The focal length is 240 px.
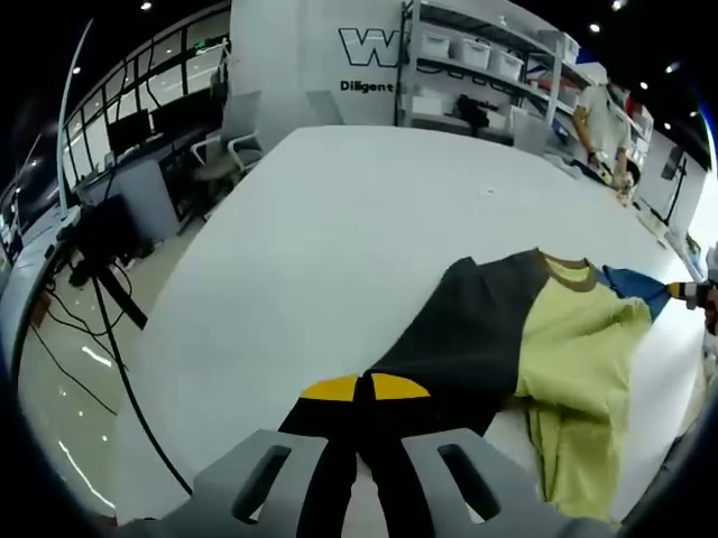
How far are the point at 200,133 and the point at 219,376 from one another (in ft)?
7.062

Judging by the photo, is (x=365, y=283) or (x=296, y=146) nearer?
(x=365, y=283)

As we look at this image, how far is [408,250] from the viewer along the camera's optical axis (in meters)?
0.263

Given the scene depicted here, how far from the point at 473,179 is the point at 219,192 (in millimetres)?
1843

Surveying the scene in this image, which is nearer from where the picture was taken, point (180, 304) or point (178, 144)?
point (180, 304)

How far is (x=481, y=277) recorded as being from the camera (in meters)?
0.215

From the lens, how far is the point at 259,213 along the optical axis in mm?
315

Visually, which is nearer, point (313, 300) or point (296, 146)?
point (313, 300)

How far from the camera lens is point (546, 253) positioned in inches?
10.71

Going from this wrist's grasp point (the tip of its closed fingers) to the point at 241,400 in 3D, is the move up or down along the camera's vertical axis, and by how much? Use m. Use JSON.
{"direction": "down", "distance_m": 0.046}

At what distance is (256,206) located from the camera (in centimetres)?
33.0

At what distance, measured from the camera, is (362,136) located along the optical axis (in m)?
0.669

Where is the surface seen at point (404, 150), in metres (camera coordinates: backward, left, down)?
(-0.557, -0.103, -0.305)

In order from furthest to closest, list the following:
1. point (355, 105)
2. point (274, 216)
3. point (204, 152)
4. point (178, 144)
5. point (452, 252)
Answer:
point (355, 105) → point (204, 152) → point (178, 144) → point (274, 216) → point (452, 252)

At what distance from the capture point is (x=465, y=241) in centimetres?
27.9

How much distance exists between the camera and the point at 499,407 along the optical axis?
13.5cm

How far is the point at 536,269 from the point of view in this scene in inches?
9.43

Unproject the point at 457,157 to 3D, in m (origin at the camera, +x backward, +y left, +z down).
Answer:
(-0.562, -0.251, -0.302)

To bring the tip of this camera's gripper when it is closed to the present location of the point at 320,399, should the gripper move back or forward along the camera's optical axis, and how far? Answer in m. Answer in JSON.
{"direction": "back", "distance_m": 0.039}

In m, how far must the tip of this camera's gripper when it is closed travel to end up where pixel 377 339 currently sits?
0.060

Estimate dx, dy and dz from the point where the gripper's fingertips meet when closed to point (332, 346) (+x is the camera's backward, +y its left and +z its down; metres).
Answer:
(-0.052, 0.022, 0.010)

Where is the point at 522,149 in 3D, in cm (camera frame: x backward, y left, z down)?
(-167.0, -148.2, -112.1)

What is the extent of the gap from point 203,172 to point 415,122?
1.739 metres

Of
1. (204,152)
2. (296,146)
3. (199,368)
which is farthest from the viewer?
(204,152)

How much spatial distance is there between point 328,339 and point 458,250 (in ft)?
0.589

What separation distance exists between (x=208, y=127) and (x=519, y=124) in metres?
2.835

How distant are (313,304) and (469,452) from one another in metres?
0.177
